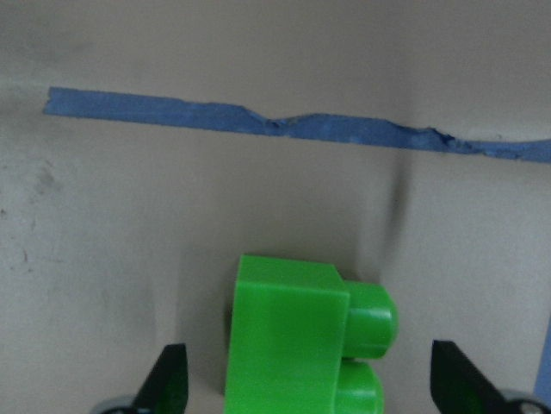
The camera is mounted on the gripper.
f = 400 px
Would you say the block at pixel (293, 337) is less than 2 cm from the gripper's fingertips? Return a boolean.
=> False
